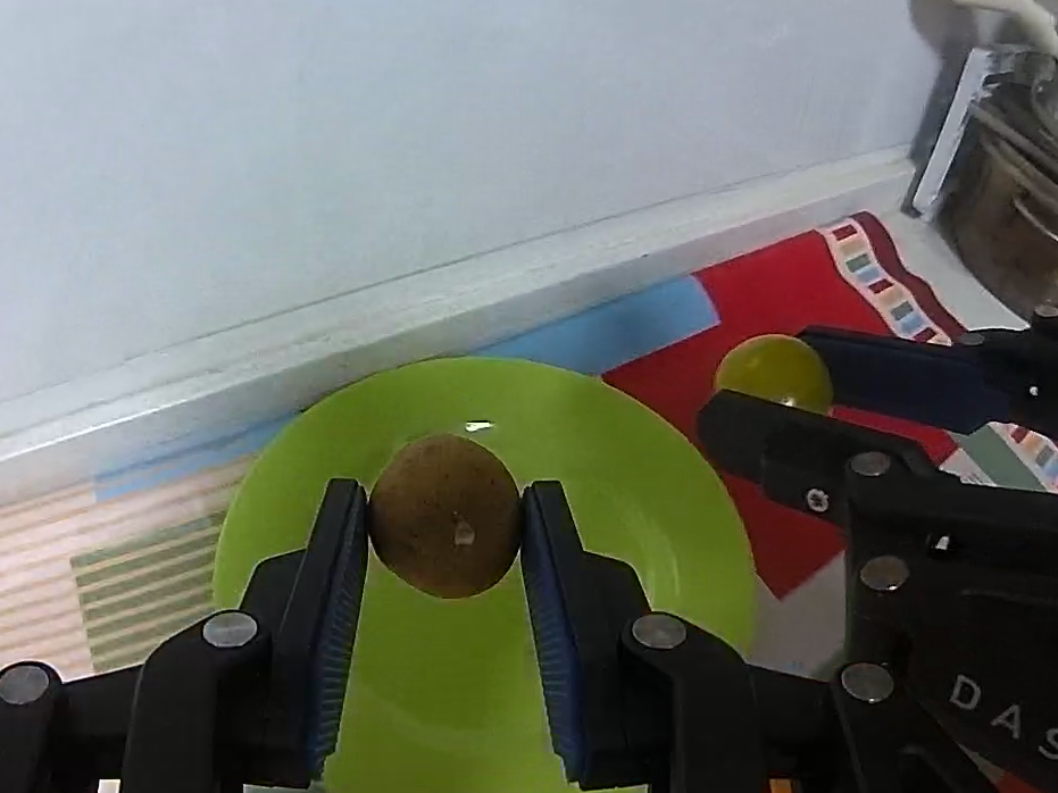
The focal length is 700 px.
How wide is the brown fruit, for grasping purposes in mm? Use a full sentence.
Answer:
The width across the brown fruit works out to 26mm.
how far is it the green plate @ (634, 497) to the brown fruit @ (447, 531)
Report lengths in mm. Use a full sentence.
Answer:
The actual distance between the green plate and the brown fruit is close to 210mm.
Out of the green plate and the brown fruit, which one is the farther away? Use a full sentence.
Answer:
Comparing the brown fruit and the green plate, the more distant object is the green plate.
